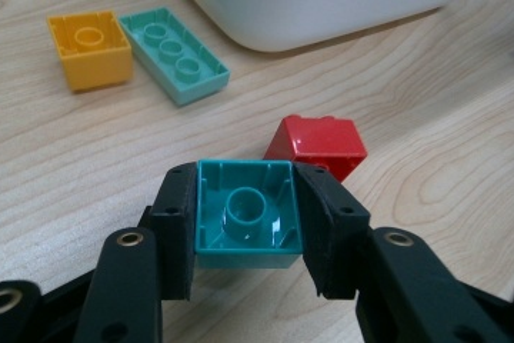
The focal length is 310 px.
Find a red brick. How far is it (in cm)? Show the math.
Pixel: (317, 145)
Edge pixels: (276, 130), (366, 156)
Apparent span = √((366 − 276)² + (156 − 130)²) = 94 px
Real span ≈ 3.7 cm
Distance = focal length × real span / apparent span = 310 × 3.7 / 94 = 12.2 cm
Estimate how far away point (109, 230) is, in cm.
12.0
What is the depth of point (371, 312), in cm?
6.8
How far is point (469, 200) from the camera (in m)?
0.159
